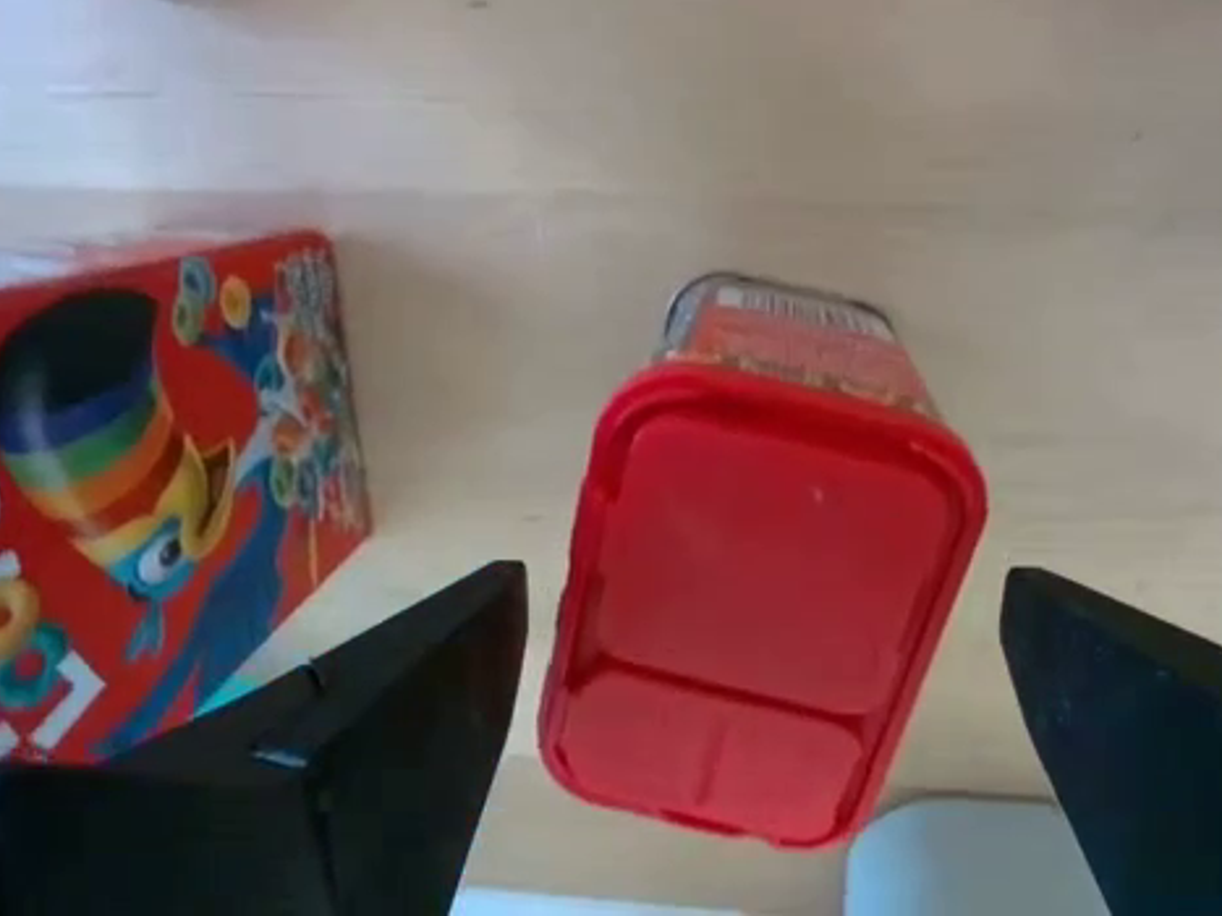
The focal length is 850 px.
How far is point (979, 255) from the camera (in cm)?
16.3
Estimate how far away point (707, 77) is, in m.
0.157
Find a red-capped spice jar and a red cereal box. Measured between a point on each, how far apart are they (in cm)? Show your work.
Red-capped spice jar: at (760, 603), depth ≈ 10.4 cm
Red cereal box: at (87, 498), depth ≈ 11.6 cm
Gap in the image plane ≈ 9.3 cm
Depth gap = 11.6 − 10.4 = 1.2 cm
Straight-line distance = √(gap in the image plane² + depth gap²) = √(9.3² + 1.2²) = 9.4 cm
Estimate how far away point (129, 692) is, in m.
0.125
